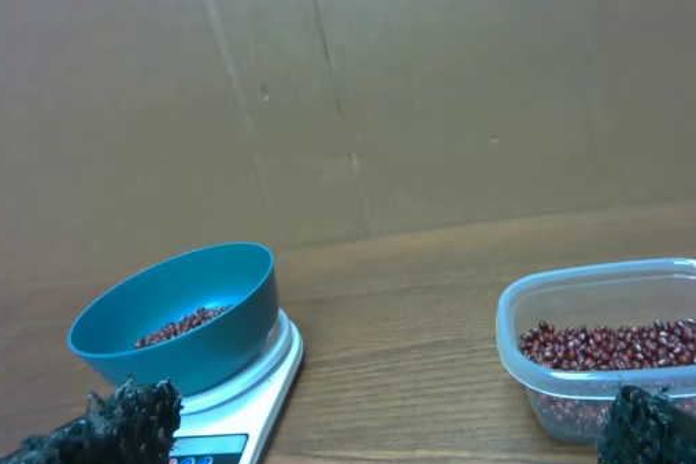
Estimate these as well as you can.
How far must the end effector travel sideways and vertically to aim directly at the scale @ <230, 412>?
left by 12.9 cm; down by 19.0 cm

Can you see if the bowl @ <222, 274> is left of the fingertips? Answer yes or no.
yes

Along the direction of approach, how far does the scale lie ahead of the tips?
18.6 cm

